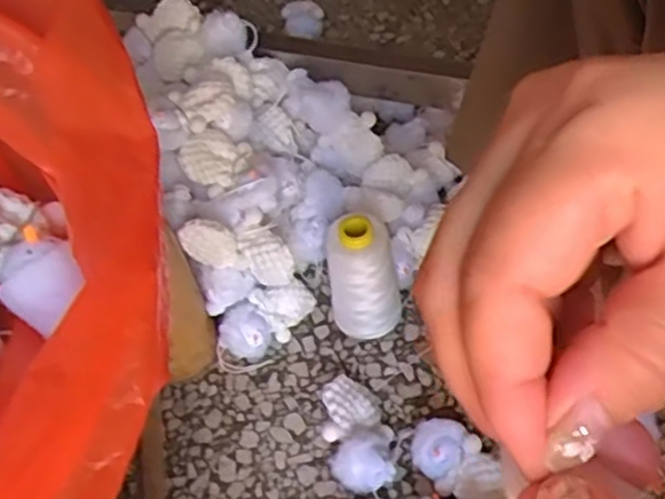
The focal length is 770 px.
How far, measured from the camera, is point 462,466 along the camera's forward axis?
52.4 centimetres

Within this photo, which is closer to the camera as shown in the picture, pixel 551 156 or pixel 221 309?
pixel 551 156

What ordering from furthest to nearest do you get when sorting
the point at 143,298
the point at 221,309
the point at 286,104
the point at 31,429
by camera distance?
the point at 286,104 > the point at 221,309 > the point at 143,298 > the point at 31,429

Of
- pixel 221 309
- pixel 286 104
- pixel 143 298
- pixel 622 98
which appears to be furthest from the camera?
pixel 286 104

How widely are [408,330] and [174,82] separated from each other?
11.76 inches

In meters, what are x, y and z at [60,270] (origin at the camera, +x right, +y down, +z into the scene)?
(-0.087, 0.007, 0.252)

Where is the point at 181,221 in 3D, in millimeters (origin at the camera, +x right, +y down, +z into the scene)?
(-114, -21, 589)

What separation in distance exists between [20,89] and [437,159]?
45.9 centimetres

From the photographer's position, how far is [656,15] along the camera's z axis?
307 mm

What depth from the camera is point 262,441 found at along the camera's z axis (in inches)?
23.00

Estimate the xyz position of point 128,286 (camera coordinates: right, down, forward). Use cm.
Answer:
(-5.8, 1.1, 22.1)

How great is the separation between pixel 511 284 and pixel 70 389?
12.3 centimetres

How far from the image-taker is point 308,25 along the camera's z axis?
89.0 cm

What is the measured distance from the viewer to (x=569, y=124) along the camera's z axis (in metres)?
0.143

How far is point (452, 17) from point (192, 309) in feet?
1.709

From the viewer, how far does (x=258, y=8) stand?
0.970m

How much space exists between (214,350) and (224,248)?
9.4 cm

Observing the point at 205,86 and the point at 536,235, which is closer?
the point at 536,235

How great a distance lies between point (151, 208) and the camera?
0.244m

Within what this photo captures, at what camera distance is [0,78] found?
28.5 centimetres

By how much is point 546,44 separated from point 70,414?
0.349 metres

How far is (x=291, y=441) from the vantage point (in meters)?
0.581

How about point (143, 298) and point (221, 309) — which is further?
point (221, 309)
